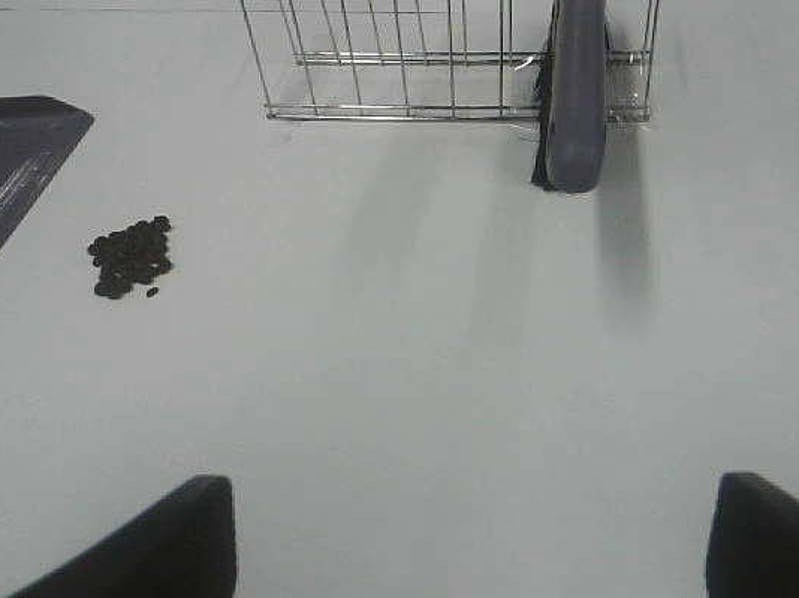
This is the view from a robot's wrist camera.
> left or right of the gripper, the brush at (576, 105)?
Right.
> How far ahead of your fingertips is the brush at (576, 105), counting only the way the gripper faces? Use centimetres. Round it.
~27 cm.
